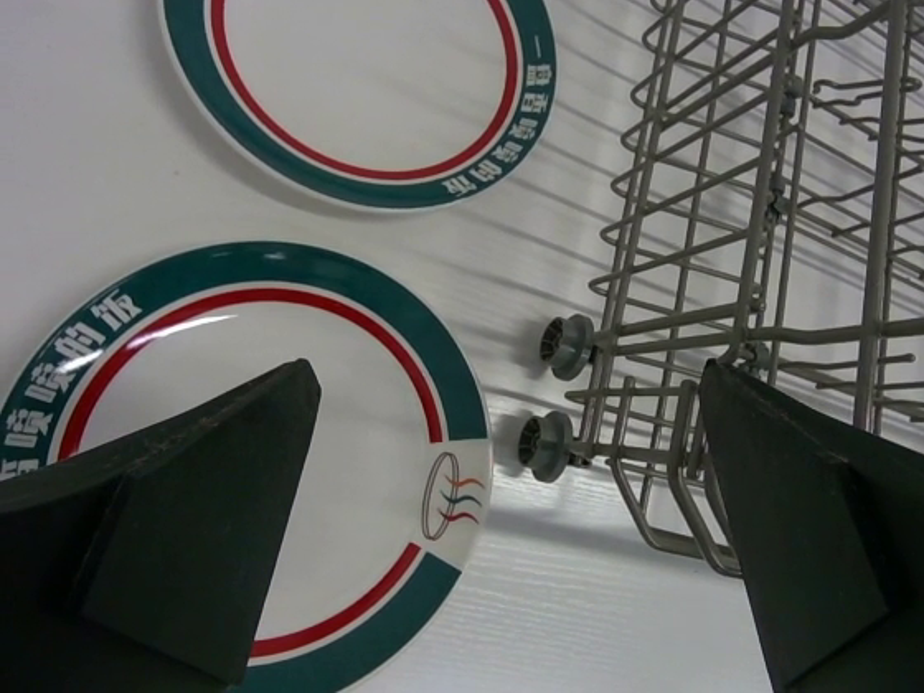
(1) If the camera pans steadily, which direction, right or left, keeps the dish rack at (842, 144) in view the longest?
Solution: Right.
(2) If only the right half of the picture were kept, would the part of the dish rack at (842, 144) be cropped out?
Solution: No.
